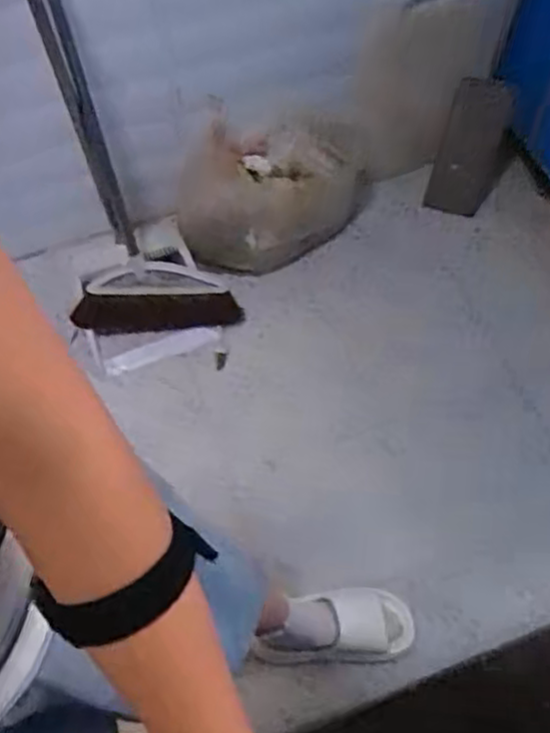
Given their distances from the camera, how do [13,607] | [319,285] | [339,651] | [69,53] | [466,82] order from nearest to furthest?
[13,607]
[69,53]
[339,651]
[466,82]
[319,285]

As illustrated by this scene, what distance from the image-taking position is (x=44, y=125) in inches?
45.20

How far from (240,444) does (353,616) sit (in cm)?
38.4

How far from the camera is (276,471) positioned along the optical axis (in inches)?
54.47

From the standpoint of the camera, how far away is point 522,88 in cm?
130.3

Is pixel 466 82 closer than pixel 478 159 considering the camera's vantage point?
Yes

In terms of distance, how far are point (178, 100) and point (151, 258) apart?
309 mm

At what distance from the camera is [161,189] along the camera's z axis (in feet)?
4.688

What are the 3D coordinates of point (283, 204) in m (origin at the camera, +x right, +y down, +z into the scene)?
(0.017, -0.313, 1.324)

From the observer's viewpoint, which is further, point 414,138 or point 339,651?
point 414,138

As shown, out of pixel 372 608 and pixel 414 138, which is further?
pixel 414 138

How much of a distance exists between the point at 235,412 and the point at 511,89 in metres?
0.828

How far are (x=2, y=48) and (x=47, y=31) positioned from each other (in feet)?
0.370

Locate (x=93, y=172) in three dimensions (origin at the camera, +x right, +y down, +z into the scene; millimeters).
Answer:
(-333, -355, 1247)

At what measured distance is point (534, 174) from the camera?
4.807 ft

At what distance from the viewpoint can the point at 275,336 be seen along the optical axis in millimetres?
1454

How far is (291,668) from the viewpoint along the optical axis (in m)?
1.168

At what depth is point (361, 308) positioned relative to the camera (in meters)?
1.467

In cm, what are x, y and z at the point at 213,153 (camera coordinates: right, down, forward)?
(-12.2, -41.8, 133.8)

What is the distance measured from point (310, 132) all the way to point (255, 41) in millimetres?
229

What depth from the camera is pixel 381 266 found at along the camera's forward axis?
149.1 centimetres

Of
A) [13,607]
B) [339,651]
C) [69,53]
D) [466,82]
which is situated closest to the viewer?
[13,607]

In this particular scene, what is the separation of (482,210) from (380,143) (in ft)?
0.992
